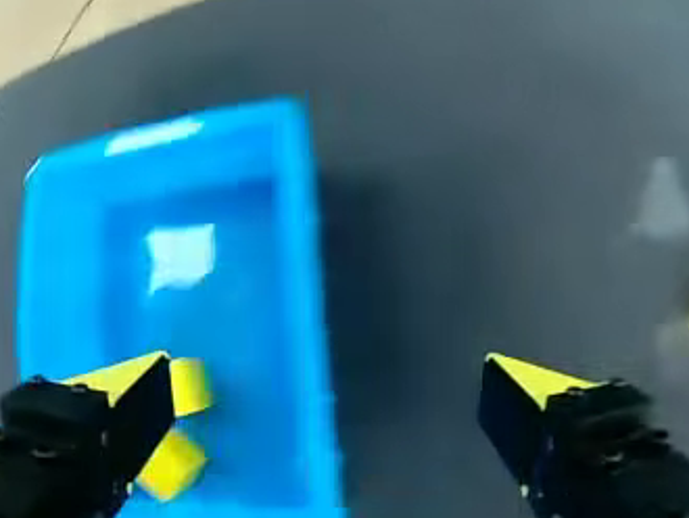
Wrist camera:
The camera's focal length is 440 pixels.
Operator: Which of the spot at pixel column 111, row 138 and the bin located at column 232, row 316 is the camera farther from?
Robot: The bin located at column 232, row 316
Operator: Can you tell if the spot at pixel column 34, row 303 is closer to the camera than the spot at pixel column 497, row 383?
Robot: No
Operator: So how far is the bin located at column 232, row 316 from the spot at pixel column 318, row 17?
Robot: 8.7 in
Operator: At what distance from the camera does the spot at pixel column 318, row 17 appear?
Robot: 11.4 in
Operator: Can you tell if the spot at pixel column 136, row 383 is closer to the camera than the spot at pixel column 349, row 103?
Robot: Yes
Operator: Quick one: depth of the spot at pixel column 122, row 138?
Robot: 8.3 in
